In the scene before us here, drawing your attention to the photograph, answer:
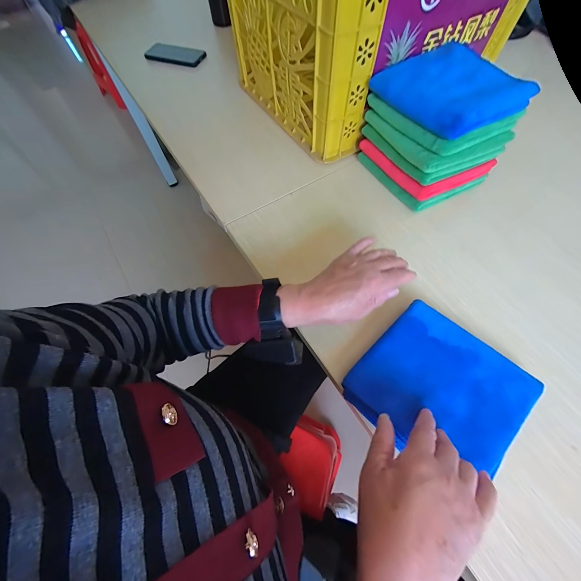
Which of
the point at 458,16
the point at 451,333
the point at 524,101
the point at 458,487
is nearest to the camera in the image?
the point at 458,487

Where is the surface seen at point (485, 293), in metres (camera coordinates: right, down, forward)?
(0.279, 0.005, 0.387)

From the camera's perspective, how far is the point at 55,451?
148mm

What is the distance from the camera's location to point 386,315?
0.376 meters

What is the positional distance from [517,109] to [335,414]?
0.995m

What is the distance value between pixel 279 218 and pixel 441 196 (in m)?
0.285

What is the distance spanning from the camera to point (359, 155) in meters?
0.541

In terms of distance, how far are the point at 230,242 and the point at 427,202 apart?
1572 mm

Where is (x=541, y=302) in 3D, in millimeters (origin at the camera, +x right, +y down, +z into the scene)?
(357, 18, 384)

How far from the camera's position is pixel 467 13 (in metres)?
0.456

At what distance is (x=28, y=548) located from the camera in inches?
4.67

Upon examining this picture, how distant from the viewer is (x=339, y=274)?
31.7 cm

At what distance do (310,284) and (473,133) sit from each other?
326mm

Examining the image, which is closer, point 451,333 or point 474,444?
point 474,444

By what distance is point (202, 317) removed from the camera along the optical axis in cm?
31.8

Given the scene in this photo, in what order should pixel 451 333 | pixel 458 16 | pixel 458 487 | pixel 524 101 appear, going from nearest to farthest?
pixel 458 487, pixel 451 333, pixel 524 101, pixel 458 16

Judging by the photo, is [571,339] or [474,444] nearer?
[474,444]

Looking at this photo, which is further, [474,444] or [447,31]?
[447,31]

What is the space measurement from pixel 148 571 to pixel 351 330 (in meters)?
0.299

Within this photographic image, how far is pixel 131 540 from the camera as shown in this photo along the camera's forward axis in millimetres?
146

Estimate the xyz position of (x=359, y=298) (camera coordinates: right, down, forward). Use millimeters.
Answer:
(78, 9, 306)

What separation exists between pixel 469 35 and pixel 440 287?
1.599ft

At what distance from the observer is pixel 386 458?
23.7 centimetres
